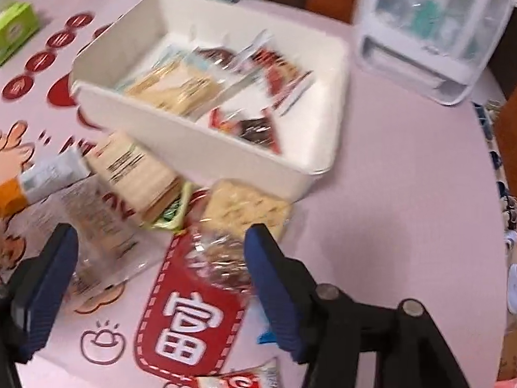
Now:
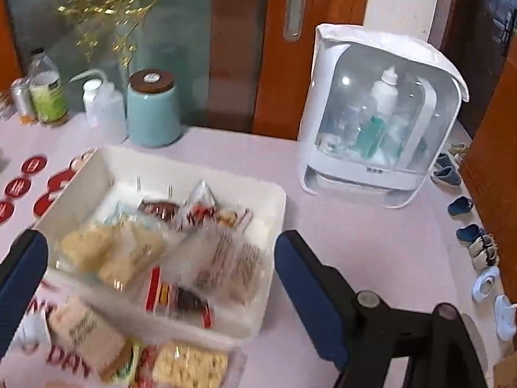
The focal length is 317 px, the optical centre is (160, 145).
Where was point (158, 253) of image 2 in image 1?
[216, 89]
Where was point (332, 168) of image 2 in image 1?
[390, 40]
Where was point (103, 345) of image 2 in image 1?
[148, 180]
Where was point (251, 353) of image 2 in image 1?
[312, 209]
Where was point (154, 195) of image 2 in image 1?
[209, 44]
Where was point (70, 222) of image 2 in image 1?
[119, 60]
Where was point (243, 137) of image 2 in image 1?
[297, 12]
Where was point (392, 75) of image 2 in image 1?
out of view
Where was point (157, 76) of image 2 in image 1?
out of view
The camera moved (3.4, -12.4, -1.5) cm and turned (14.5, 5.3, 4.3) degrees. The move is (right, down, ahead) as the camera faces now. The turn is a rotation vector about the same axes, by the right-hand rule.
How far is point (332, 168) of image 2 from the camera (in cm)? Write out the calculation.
Same point in image 1: (390, 40)
Lens distortion: too large to triangulate
Estimated depth ~ 46.7 cm
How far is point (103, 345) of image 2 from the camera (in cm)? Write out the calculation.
Same point in image 1: (148, 180)
Lens distortion: too large to triangulate
Estimated depth ~ 33.2 cm
